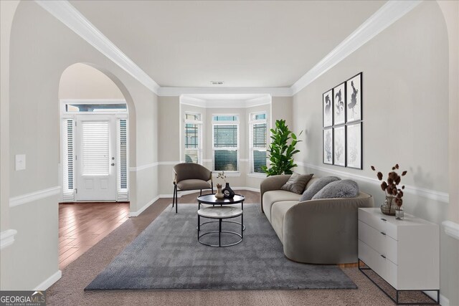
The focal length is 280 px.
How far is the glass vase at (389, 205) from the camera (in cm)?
249.8
